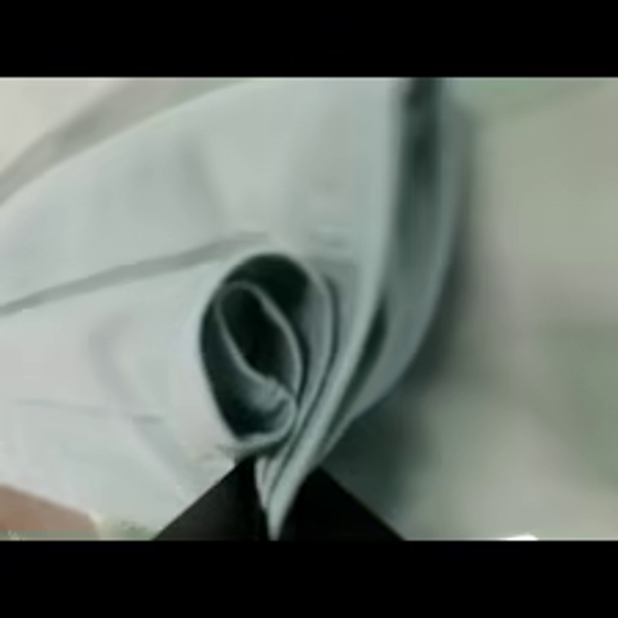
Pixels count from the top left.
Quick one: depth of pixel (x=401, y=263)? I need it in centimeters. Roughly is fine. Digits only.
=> 17
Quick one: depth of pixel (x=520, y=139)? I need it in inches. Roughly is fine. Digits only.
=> 5
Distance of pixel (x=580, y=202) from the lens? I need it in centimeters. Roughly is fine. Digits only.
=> 13
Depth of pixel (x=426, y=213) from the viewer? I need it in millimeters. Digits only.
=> 160
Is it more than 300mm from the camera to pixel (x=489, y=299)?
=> no
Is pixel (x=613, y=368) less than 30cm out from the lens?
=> yes
